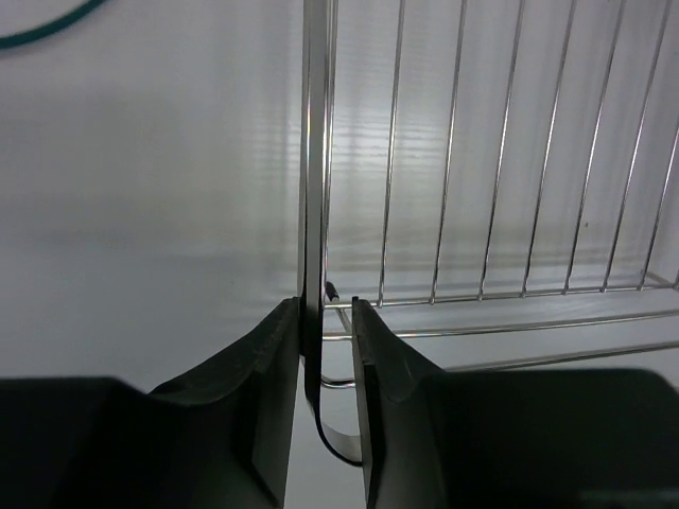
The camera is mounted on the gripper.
> Is the dish rack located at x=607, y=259 at a distance of less than 50 cm from the tips of the gripper fingers? Yes or no?
yes
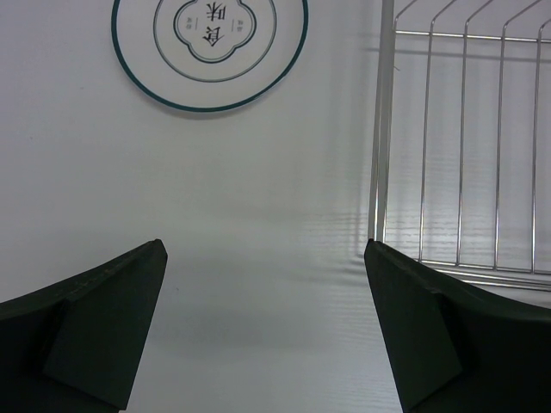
> Is the white plate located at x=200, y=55 at a distance of less than 37 cm from the tips of the gripper fingers? Yes or no?
yes
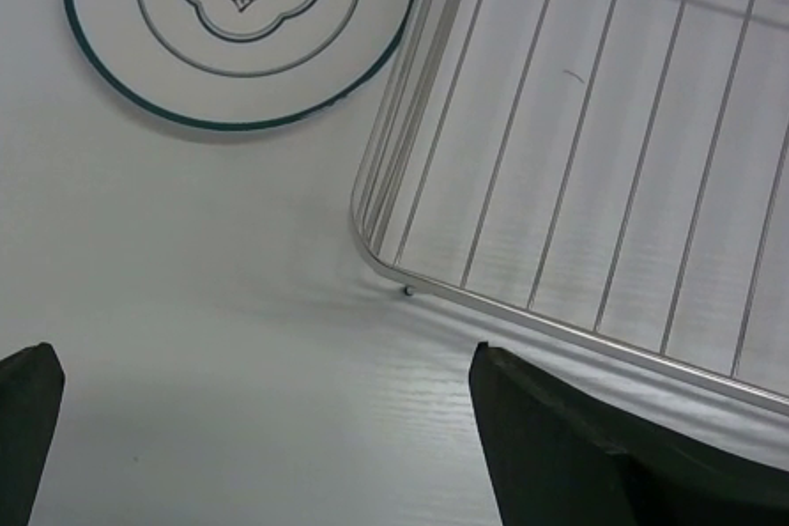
> Is the dish rack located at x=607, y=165 at a distance of less than 10 cm from the tips of the gripper fingers? Yes or no?
no
